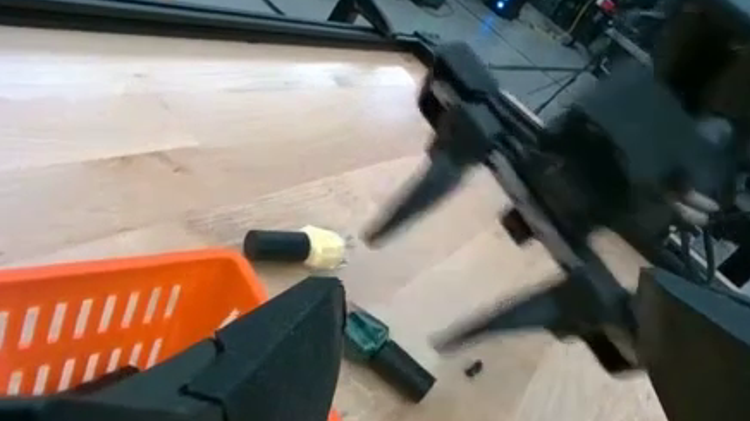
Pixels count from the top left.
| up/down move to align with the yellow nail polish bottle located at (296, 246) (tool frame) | down by 7.3 centimetres |
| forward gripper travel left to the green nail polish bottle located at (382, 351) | 13.5 centimetres |
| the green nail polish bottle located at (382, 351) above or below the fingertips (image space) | below |
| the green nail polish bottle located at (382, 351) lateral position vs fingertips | left by 3.8 centimetres |
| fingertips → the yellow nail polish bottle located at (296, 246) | 20.2 centimetres |
